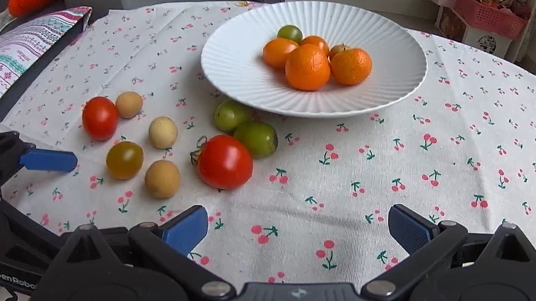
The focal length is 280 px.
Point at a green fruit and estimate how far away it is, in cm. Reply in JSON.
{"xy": [256, 138], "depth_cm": 19.8}
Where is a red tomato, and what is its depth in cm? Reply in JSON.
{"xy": [225, 161], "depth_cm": 17.5}
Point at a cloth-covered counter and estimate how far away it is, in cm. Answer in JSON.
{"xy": [375, 158], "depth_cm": 20.6}
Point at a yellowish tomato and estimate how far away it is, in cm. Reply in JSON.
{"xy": [124, 160], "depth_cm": 17.7}
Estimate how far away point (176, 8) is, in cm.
40.8
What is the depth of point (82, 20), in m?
0.389
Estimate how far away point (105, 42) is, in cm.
35.0
